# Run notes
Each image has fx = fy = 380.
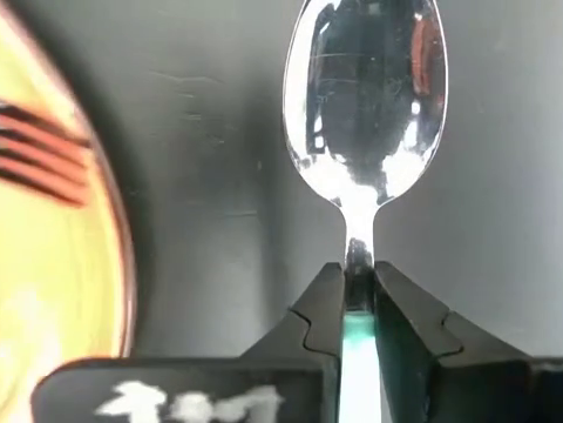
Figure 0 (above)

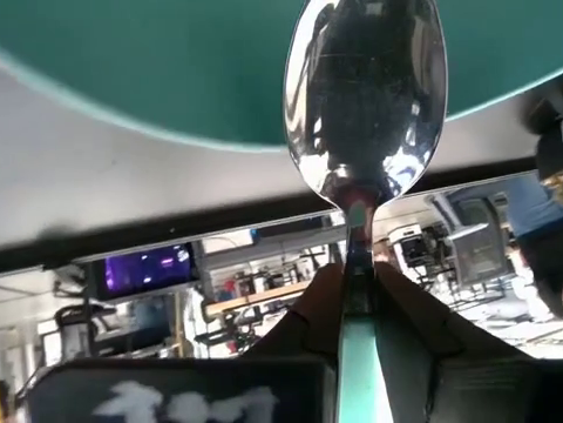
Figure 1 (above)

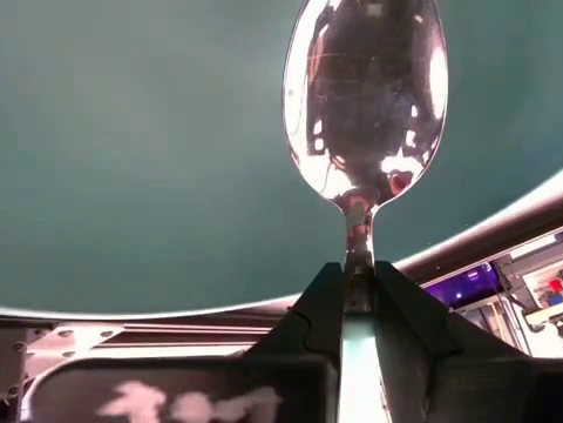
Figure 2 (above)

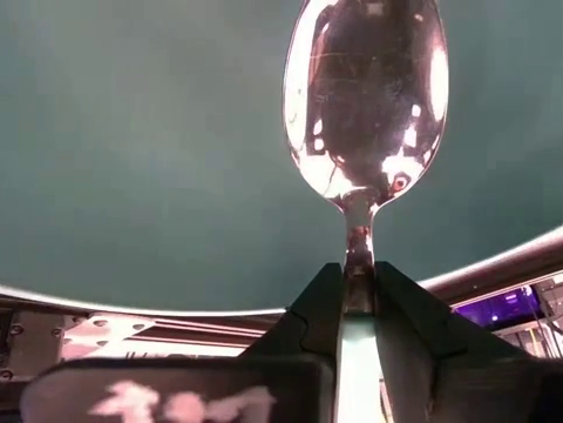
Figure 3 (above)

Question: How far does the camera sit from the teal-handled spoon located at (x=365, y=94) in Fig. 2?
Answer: about 9.1 centimeters

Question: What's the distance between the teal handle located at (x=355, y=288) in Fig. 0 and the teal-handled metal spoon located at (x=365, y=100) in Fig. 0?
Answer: about 4.6 centimeters

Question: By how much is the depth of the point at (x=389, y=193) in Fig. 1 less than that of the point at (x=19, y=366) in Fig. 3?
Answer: 15.8 centimeters

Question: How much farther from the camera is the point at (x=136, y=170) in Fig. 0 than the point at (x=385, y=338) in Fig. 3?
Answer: 7.2 centimeters

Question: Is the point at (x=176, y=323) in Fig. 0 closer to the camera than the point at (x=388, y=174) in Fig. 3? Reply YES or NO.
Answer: NO

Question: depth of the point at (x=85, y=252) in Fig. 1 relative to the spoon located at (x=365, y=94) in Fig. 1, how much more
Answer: about 35.5 centimeters

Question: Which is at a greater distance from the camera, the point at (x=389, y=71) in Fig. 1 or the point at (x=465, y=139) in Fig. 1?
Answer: the point at (x=465, y=139) in Fig. 1

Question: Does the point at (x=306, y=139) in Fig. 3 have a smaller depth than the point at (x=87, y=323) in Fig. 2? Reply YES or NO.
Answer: YES

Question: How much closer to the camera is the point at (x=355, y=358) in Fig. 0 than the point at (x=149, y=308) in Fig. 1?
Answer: 218.7 centimeters

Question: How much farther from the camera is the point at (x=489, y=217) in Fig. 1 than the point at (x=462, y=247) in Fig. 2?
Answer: 184.5 centimeters

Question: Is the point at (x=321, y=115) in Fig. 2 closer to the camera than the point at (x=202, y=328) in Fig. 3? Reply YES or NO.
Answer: YES

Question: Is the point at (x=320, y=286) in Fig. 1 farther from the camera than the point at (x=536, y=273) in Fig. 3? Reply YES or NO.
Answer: NO

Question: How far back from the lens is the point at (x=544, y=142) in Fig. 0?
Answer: about 18.8 centimeters

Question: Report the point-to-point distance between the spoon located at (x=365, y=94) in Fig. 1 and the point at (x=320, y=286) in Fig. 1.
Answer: about 4.5 centimeters

